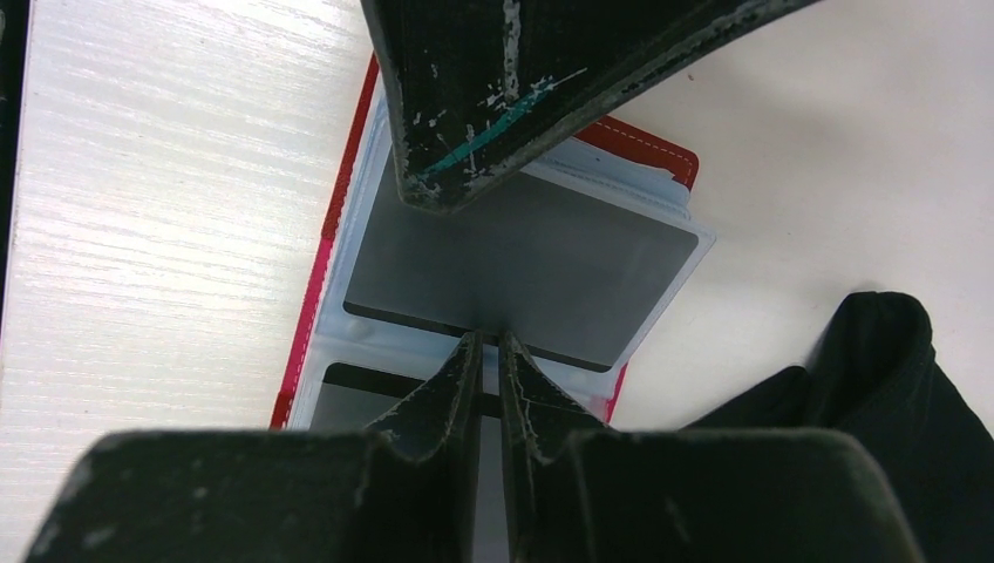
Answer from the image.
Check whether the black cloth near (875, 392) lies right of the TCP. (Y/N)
Y.
